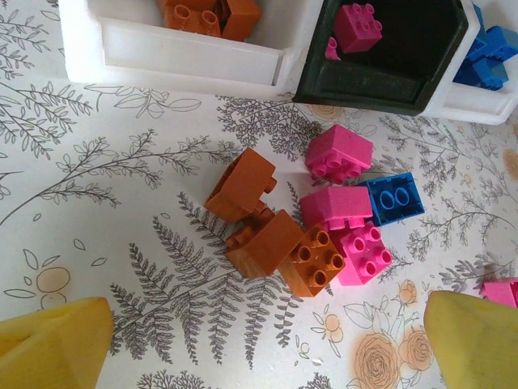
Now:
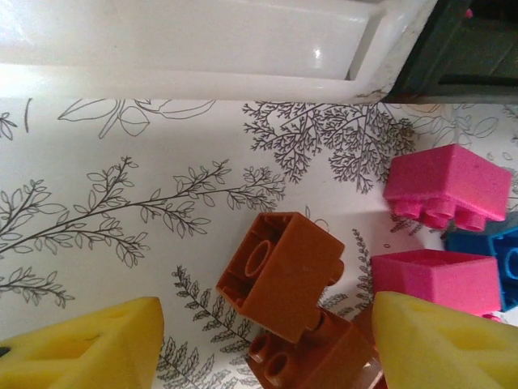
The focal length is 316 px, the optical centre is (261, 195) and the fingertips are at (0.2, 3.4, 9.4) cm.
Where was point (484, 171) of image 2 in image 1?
[354, 139]
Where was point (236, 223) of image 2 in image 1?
[214, 171]
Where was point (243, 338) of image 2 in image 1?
[220, 239]
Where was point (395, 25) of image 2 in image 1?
[290, 58]
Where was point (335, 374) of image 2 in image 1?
[274, 232]
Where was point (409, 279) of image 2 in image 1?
[319, 201]
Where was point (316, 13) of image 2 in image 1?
[253, 52]
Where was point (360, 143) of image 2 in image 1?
[288, 133]
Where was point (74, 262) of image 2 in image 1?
[121, 183]
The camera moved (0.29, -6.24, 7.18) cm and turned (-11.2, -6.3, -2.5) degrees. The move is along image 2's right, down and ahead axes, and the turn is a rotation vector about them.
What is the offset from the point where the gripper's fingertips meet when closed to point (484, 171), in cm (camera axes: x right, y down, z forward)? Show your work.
Same point in image 1: (354, 139)
Lens distortion: small
With the camera's turn undone = (354, 139) rotated by (11.2, 6.3, 2.5) degrees = (404, 74)
Parallax in y = 74 − 171 = -97 px
Pixels from centre = 74 − 195 = -121 px
Depth = (focal length × move down − pixels from centre × move ahead) ÷ parallax = (316 × (-6.24) − (-121) × 7.18) ÷ (-97) = (-1971.84 − (-868.78)) ÷ (-97) = -1103.06 ÷ (-97) = 11.4 cm
Right of the camera = (x − centre x) × depth ÷ focal length = (484 − 261) × 11.4 ÷ 316 = 8.0 cm
Down from the camera = (y − centre y) × depth ÷ focal length = (171 − 195) × 11.4 ÷ 316 = -0.9 cm
From the fingertips = (right, down, depth) − fingertips = (8.0, -0.9, 11.4) − (0.2, 3.4, 9.4) = (7.8, -4.3, 2.0) cm
Between the fingers? no
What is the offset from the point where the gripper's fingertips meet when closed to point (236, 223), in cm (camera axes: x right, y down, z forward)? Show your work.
Same point in image 1: (214, 171)
Lens distortion: small
With the camera's turn undone = (214, 171) rotated by (11.2, 6.3, 2.5) degrees = (251, 106)
Parallax in y = 106 − 223 = -117 px
Pixels from centre = 106 − 195 = -89 px
Depth = (focal length × move down − pixels from centre × move ahead) ÷ parallax = (316 × (-6.24) − (-89) × 7.18) ÷ (-117) = (-1971.84 − (-639.02)) ÷ (-117) = -1332.82 ÷ (-117) = 11.4 cm
Right of the camera = (x − centre x) × depth ÷ focal length = (236 − 261) × 11.4 ÷ 316 = -0.9 cm
Down from the camera = (y − centre y) × depth ÷ focal length = (223 − 195) × 11.4 ÷ 316 = 1.0 cm
From the fingertips = (right, down, depth) − fingertips = (-0.9, 1.0, 11.4) − (0.2, 3.4, 9.4) = (-1.1, -2.4, 2.0) cm
Between the fingers? no
